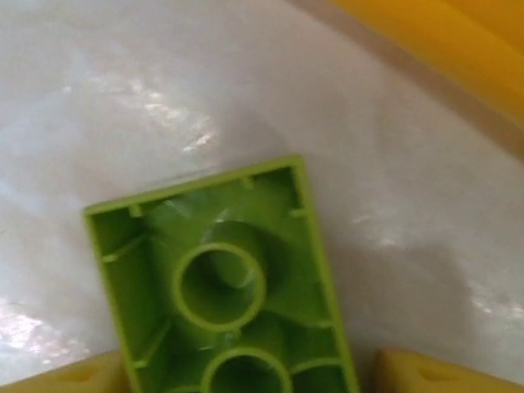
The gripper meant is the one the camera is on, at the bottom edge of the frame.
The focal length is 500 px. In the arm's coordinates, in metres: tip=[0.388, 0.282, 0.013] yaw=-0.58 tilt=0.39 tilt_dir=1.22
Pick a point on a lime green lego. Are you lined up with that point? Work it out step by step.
Lime green lego: pixel (235, 321)
Spot straight below the gripper: (258, 375)
Error right in the image ≈ -0.001 m
Error up in the image ≈ 0.017 m
Image right, in the arm's axes = (cos(yaw), sin(yaw)) = (cos(-0.58), sin(-0.58)) = (0.836, -0.548)
Image up, in the arm's axes = (-sin(yaw), cos(yaw)) = (0.548, 0.836)
Move = error right × image right + error up × image up = -0.001 × (0.836, -0.548) + 0.017 × (0.548, 0.836) = (0.008, 0.015) m
Goal = tip + move = (0.388, 0.282) + (0.008, 0.015) = (0.396, 0.297) m
Length of the move = √(0.008² + 0.015²) = 0.017 m
Lined up (within 0.02 m)? 0.017 < 0.02, so yes
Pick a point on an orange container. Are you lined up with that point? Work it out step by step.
Orange container: pixel (458, 15)
Spot straight below the gripper: (258, 375)
Error right in the image ≈ 0.025 m
Error up in the image ≈ 0.056 m
Image right, in the arm's axes = (cos(yaw), sin(yaw)) = (cos(-0.58), sin(-0.58)) = (0.836, -0.548)
Image up, in the arm's axes = (-sin(yaw), cos(yaw)) = (0.548, 0.836)
Move = error right × image right + error up × image up = 0.025 × (0.836, -0.548) + 0.056 × (0.548, 0.836) = (0.052, 0.033) m
Goal = tip + move = (0.388, 0.282) + (0.052, 0.033) = (0.440, 0.315) m
Length of the move = √(0.052² + 0.033²) = 0.062 m
Lined up (within 0.02 m)? 0.062 ≥ 0.02, so no
